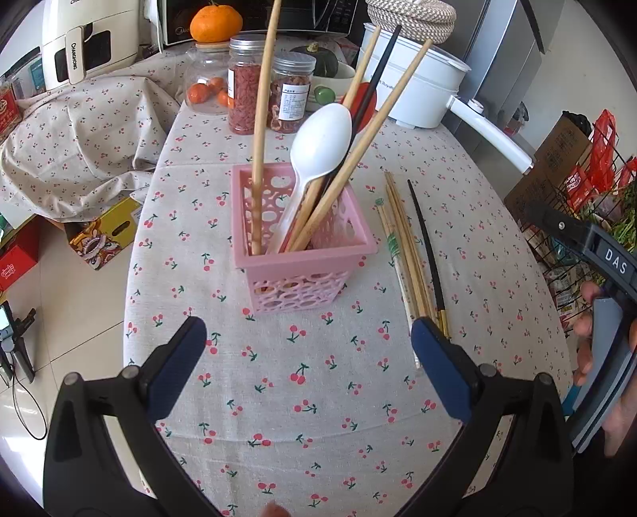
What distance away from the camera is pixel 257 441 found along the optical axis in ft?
0.468

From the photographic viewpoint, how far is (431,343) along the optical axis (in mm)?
86

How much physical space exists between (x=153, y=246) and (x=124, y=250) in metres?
0.447

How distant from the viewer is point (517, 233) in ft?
1.050

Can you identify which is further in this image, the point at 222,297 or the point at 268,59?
the point at 222,297

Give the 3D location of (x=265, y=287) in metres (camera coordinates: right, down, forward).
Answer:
(-0.027, 0.024, 0.156)

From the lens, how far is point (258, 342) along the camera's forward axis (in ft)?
0.616

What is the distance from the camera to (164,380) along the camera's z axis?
6.5cm

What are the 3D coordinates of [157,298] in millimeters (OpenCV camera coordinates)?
(-136, 44, 189)

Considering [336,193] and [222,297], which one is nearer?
[336,193]

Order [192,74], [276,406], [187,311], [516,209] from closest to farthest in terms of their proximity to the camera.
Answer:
[276,406] < [187,311] < [192,74] < [516,209]

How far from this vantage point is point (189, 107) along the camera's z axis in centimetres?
34.2

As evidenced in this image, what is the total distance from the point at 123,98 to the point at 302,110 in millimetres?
346

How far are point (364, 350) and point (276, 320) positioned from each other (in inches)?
3.20

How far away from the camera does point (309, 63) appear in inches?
9.92

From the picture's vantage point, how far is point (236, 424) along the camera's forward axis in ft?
0.483

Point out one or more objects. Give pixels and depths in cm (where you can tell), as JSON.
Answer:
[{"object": "white plastic spoon", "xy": [319, 139], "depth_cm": 13.2}, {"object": "pink perforated utensil basket", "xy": [302, 255], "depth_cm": 12.4}, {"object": "gold band", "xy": [440, 317]}]

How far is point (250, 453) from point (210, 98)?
0.478 meters
